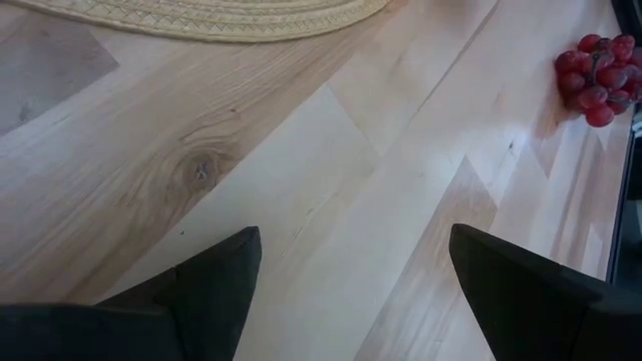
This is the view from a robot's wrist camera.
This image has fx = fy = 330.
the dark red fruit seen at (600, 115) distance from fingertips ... 29.4 cm
